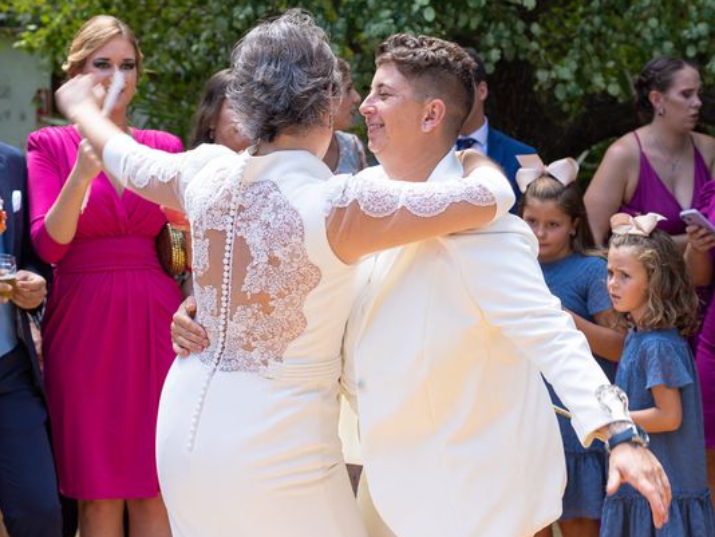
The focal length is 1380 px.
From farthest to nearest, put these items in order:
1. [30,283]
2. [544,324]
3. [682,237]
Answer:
[682,237] > [30,283] > [544,324]

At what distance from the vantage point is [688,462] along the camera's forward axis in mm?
5232

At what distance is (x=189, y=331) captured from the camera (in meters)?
3.88

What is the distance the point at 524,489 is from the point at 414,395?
0.39m

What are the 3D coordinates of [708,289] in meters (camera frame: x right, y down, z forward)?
(1.62, 0.10, 6.35)

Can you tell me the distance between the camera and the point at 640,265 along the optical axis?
5.23 m

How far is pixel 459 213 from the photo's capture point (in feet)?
11.7

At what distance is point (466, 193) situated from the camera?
3.58 m

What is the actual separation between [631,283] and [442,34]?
9.57ft

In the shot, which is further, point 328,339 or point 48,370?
point 48,370

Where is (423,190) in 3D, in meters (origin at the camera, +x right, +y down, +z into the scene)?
(0.17, -0.20, 3.58)

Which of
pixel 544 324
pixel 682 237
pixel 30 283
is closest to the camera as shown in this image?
pixel 544 324

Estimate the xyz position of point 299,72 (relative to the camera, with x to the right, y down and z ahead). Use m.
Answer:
(-0.16, -0.52, 3.71)

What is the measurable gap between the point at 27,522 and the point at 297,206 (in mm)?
1936

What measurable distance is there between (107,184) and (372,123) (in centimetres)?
177

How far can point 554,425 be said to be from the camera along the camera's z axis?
383cm

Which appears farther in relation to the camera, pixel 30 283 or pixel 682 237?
pixel 682 237

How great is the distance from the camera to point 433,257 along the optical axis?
371cm

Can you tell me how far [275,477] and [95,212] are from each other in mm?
1990

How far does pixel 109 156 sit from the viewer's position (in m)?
4.01

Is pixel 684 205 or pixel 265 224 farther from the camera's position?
pixel 684 205

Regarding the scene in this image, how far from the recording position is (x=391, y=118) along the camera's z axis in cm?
390

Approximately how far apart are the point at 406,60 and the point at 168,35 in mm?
5433
